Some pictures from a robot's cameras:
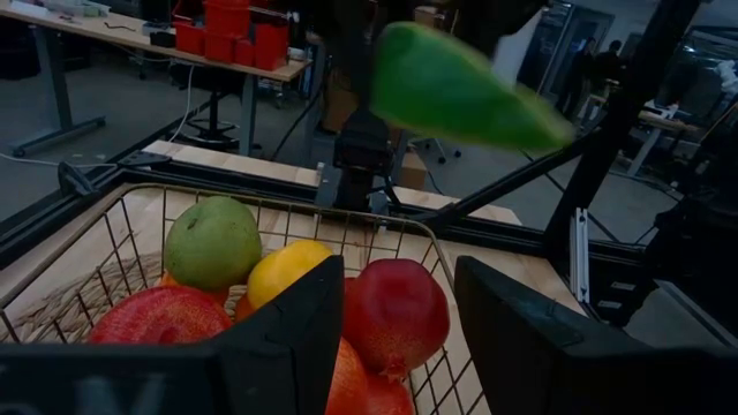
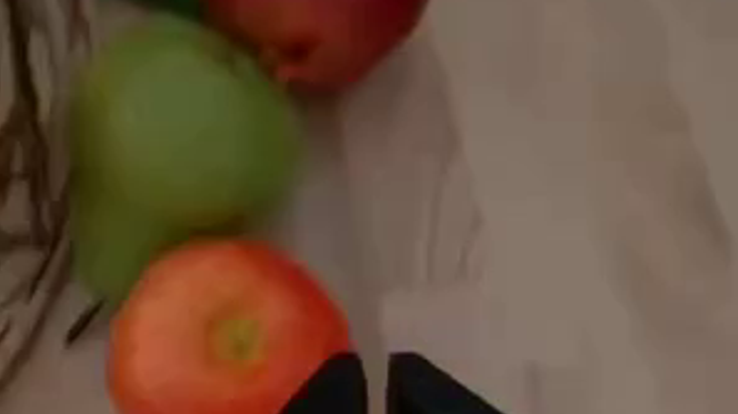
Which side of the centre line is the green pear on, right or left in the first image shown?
Left

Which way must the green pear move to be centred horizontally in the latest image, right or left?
Right

